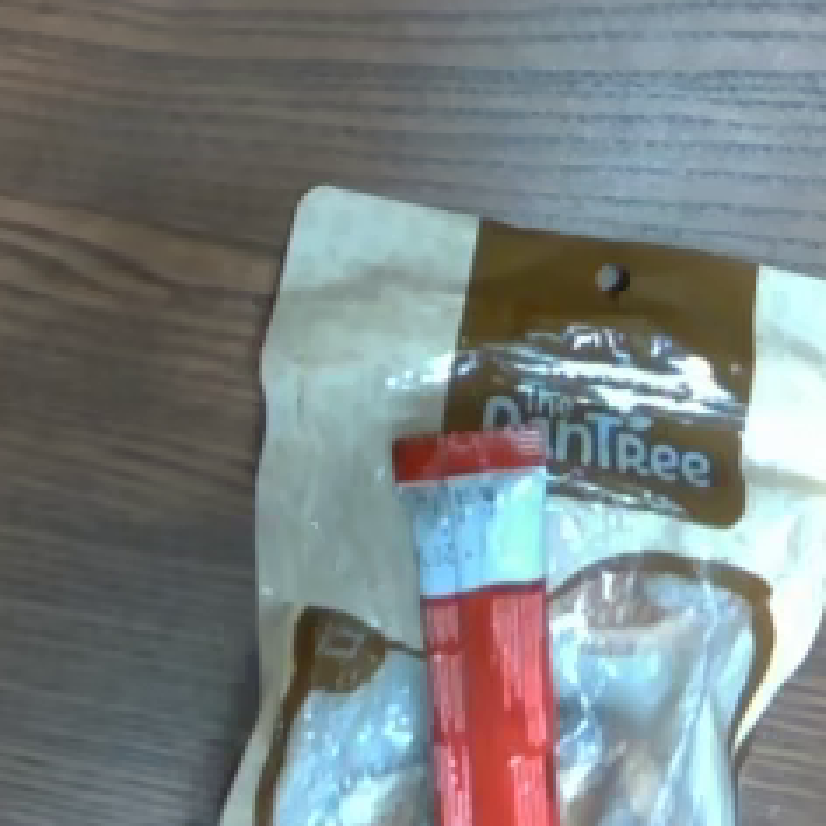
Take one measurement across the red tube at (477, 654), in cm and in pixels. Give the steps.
Real span ≈ 2.7 cm
Opposite edges: (429, 657), (548, 652)
Apparent span = sqrt((548 - 429)^2 + (657 - 652)^2) = 119 px
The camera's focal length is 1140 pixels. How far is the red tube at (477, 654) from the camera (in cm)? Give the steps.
Distance from the camera = focal length * real span / apparent span = 1140 * 2.7 / 119 = 25.9 cm
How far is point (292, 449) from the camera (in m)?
0.266
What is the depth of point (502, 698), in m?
0.250
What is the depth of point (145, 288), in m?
0.278
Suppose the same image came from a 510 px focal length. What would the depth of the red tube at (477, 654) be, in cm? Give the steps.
Distance from the camera = focal length * real span / apparent span = 510 * 2.7 / 119 = 11.6 cm
